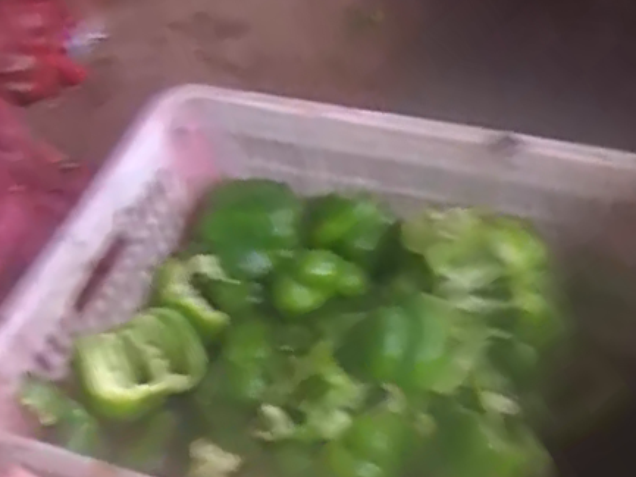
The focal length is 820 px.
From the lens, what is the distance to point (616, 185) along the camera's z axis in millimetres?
631

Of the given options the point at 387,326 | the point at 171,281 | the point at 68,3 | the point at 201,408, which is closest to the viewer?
the point at 387,326

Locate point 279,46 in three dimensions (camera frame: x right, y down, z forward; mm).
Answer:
(-57, -286, 1218)

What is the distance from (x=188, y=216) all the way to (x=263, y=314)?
0.119 meters

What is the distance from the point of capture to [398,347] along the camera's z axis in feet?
1.887

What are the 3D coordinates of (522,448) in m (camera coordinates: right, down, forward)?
(0.132, 0.136, 0.528)

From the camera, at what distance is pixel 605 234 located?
0.649 metres

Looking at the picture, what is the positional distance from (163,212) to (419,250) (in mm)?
238

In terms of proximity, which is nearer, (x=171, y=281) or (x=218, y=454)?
(x=218, y=454)

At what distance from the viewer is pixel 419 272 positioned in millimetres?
650

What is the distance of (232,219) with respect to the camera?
0.744 metres

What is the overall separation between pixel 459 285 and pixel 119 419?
0.936 feet

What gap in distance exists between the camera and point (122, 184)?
681 millimetres

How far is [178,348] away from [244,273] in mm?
97

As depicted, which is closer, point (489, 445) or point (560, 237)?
point (489, 445)

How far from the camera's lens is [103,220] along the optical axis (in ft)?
2.153

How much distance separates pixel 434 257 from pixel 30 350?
31.4cm

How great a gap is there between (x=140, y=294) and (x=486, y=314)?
30.2cm

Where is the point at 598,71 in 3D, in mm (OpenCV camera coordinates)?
(433, -258, 1254)

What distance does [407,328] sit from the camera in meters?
0.572

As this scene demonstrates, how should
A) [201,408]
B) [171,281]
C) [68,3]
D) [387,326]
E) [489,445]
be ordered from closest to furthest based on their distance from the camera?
1. [489,445]
2. [387,326]
3. [201,408]
4. [171,281]
5. [68,3]

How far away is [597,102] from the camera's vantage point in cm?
129.6

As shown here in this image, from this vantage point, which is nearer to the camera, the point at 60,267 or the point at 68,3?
the point at 60,267
